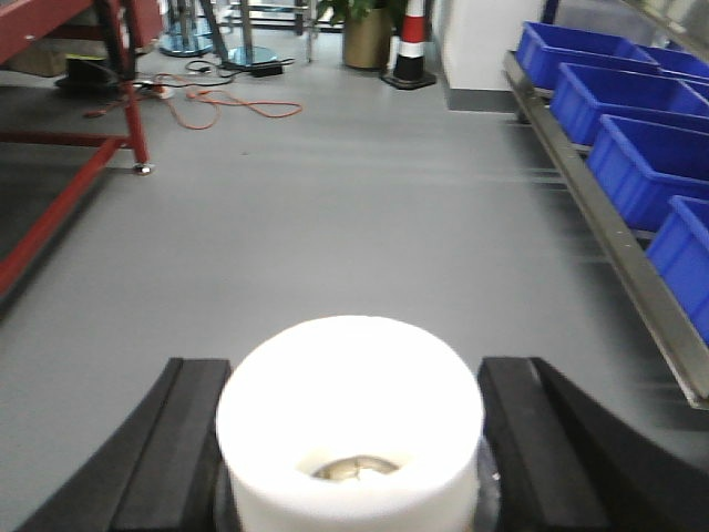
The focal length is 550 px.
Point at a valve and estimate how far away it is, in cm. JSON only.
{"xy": [350, 416], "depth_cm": 12.1}
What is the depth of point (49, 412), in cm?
136.8
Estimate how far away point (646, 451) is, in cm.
8.7
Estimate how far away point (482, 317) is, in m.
1.696
